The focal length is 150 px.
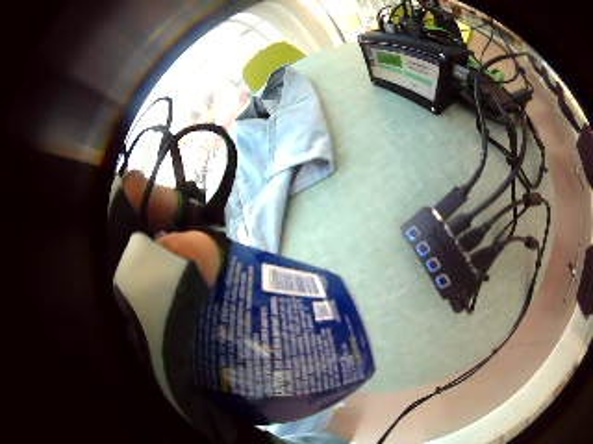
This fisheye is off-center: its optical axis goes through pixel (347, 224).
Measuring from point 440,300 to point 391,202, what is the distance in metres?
0.134

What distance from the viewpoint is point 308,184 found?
0.669ft

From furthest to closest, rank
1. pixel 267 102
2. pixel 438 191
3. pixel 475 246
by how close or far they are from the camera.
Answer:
pixel 267 102
pixel 438 191
pixel 475 246

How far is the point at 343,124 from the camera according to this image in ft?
0.640

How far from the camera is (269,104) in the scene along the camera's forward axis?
0.210m

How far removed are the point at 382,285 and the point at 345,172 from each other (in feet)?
0.488

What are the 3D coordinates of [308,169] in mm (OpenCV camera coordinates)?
(-55, -77, 201)

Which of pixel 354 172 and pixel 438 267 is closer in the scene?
pixel 438 267

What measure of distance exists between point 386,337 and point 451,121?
0.311 meters

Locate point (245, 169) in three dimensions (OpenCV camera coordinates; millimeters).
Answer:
(-198, -106, 239)

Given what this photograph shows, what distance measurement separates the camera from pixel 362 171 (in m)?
0.182

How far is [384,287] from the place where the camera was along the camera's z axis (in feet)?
0.556

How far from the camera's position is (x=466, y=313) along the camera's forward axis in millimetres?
130

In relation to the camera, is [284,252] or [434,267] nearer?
[434,267]

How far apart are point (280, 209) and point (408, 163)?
0.185 meters

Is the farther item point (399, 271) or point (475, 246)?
point (399, 271)

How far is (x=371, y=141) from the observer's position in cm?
18.0

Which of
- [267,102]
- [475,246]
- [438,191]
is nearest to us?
[475,246]

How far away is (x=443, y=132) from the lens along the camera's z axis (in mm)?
148

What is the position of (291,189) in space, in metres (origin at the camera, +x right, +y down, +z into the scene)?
(-0.083, -0.051, 0.212)

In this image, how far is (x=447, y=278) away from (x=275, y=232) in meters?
0.226

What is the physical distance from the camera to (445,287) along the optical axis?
0.114 meters

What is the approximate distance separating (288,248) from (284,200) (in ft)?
0.237
